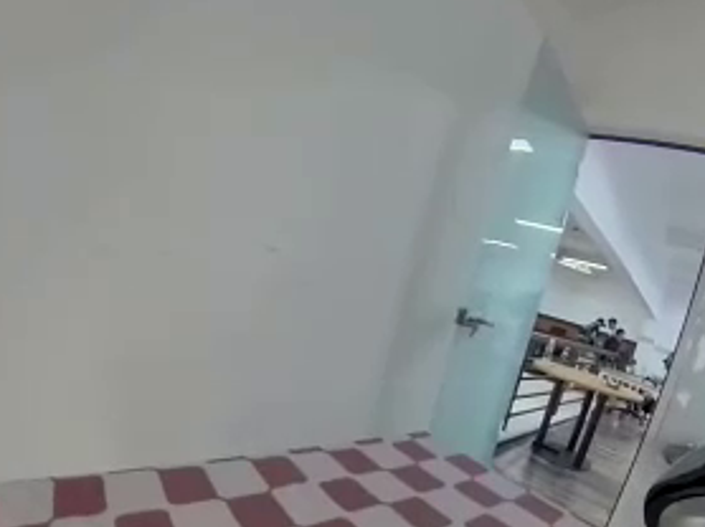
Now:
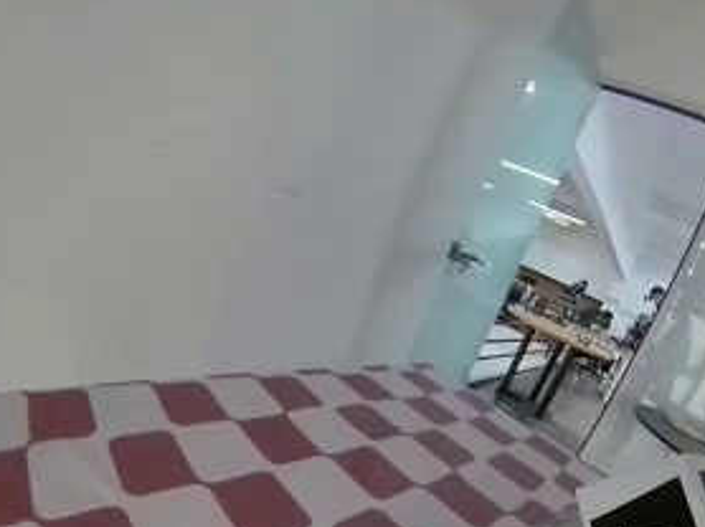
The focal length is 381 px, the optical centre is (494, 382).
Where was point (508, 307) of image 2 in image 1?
[533, 362]
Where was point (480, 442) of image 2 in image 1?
[462, 505]
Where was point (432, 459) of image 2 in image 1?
[405, 526]
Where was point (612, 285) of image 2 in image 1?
[644, 324]
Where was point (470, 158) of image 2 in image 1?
[466, 225]
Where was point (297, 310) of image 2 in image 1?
[317, 388]
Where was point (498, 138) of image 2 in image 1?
[491, 202]
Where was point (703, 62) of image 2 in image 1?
[683, 91]
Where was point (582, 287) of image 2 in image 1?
[601, 331]
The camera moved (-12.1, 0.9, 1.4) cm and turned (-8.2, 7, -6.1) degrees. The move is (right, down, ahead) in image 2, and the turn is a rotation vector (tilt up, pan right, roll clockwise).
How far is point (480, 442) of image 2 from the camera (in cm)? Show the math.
Match in image 1: (462, 505)
Lens distortion: small
With the camera's turn undone = (462, 505) rotated by (8.2, -7, 6.1) degrees = (406, 442)
Parallax in x = 406 - 480 = -74 px
Pixels from centre = 406 - 494 = -88 px
Depth = (focal length * move right - pixels from centre * move ahead) / parallax = (381 * (-12.1) - (-88) * 1.4) / (-74) = (-4610.1 - (-123.2)) / (-74) = -4486.9 / (-74) = 60.6 cm
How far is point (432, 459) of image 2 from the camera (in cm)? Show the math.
Match in image 1: (405, 526)
Lens distortion: too large to triangulate
Estimated depth ≈ 49.1 cm
